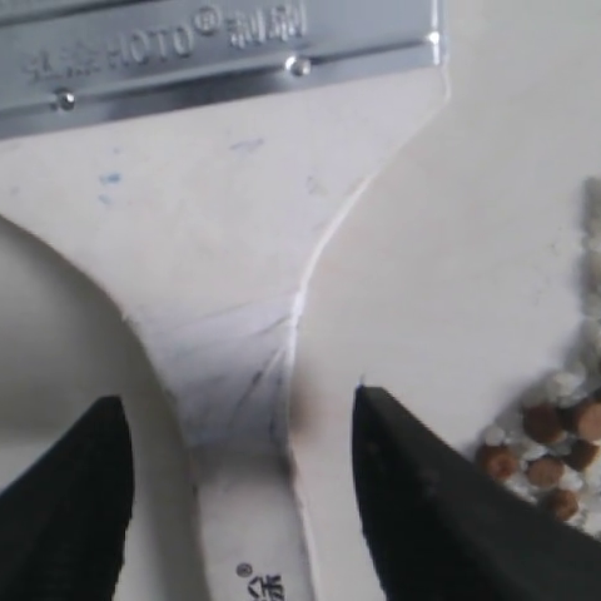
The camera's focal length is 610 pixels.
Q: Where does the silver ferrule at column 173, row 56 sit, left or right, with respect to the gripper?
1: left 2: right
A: 1
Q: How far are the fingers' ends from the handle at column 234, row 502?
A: 16 mm.
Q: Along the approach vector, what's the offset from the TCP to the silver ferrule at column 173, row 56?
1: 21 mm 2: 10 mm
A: 2
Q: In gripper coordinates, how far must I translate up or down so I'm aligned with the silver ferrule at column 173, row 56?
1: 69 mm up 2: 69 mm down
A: 1
